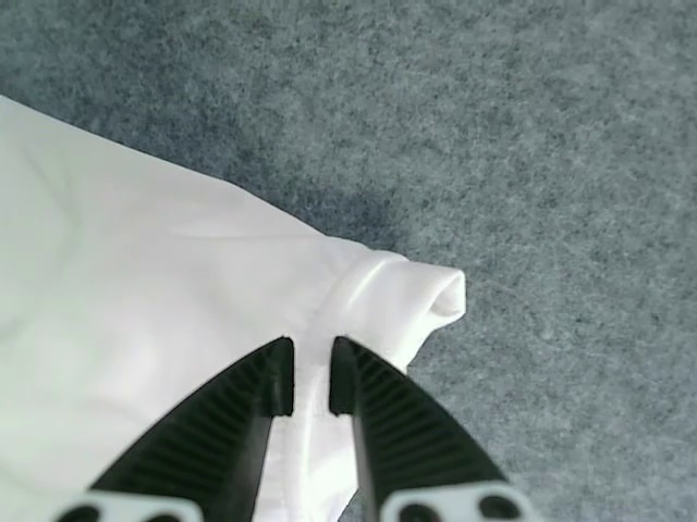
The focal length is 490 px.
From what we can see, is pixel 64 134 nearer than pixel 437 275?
No

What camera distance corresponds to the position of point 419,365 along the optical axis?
172mm

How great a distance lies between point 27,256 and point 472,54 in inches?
6.26

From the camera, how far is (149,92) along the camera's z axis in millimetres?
167

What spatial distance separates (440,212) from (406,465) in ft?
0.339

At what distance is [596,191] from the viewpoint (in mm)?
172

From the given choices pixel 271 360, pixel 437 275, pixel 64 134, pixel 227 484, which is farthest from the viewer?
pixel 64 134

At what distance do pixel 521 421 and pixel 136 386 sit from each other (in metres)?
0.129

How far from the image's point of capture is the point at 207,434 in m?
0.090

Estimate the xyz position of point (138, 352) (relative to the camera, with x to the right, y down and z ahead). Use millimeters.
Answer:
(-63, 30, 154)

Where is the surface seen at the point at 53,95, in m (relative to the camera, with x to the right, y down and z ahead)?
(-0.096, -0.054, 0.166)

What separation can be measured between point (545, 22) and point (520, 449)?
0.486ft

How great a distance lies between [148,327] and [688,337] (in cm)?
18.3

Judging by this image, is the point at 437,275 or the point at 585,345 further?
the point at 585,345

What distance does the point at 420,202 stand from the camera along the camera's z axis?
0.559ft

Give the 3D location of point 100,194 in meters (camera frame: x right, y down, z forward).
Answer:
(-0.075, -0.019, 0.155)

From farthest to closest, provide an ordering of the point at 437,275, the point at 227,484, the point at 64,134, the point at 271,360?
the point at 64,134
the point at 437,275
the point at 271,360
the point at 227,484

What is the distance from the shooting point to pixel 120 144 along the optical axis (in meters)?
0.166

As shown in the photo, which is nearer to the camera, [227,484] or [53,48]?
[227,484]

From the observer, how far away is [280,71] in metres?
0.168

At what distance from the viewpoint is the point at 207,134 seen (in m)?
0.168

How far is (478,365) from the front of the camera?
17.3 cm

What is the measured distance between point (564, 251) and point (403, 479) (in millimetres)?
120
